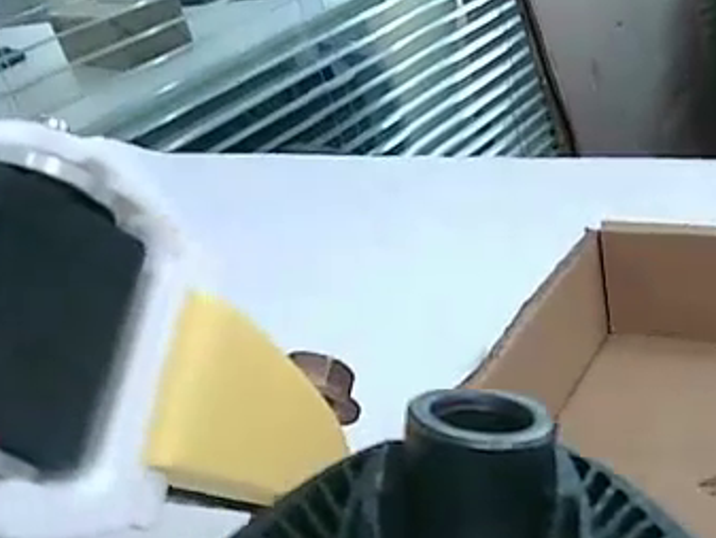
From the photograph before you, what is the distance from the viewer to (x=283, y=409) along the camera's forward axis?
155 millimetres

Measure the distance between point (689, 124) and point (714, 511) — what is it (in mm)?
1209

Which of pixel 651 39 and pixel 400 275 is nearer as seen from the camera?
pixel 400 275

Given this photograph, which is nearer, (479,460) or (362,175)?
(479,460)

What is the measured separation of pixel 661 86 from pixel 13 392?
1.30 m

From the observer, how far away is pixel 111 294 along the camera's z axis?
135mm

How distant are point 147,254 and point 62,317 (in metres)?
0.02

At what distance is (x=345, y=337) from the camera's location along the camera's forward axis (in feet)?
1.36

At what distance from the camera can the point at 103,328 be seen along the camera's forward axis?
0.436 feet

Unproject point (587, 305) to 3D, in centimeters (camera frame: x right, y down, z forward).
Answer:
(7.7, 1.2, 31.7)

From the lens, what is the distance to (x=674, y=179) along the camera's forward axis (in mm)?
462

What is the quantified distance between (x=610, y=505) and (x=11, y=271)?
0.08 meters

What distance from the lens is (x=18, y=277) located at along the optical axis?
12.5 centimetres

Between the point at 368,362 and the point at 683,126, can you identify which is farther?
the point at 683,126

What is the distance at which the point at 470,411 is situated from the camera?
0.385ft

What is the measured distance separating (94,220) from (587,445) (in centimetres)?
20.0

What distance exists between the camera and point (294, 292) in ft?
1.55

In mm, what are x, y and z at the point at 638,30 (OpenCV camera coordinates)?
(375, -321, 1268)

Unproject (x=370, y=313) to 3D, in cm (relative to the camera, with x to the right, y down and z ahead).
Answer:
(0.6, 2.0, 43.0)

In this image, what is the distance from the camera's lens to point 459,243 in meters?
0.47

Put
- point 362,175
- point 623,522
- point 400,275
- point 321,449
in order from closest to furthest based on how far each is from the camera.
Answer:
point 623,522, point 321,449, point 400,275, point 362,175

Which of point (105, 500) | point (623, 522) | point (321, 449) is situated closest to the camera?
point (623, 522)
